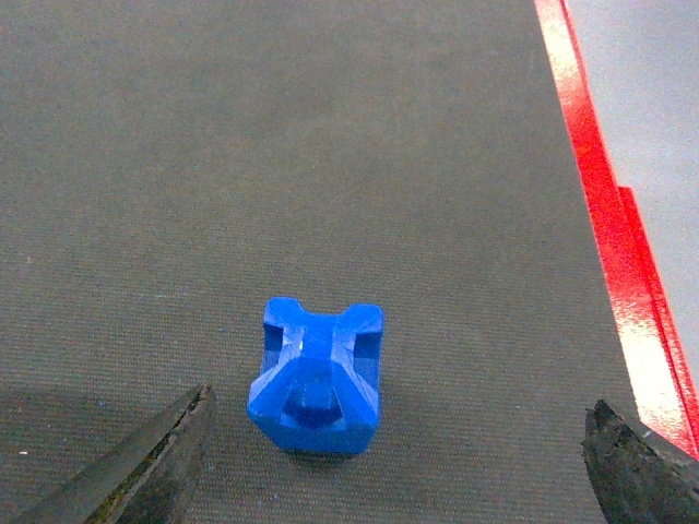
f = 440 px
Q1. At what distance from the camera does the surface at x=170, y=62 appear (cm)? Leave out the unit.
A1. 32.5

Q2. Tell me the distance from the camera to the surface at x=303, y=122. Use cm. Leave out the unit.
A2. 30.1

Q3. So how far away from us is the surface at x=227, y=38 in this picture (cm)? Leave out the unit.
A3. 34.1

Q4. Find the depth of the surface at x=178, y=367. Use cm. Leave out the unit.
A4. 22.0

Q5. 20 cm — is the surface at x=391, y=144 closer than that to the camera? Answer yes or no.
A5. no

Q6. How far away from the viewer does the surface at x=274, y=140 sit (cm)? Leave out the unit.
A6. 29.2

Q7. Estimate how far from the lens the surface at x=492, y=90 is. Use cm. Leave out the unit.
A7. 32.4

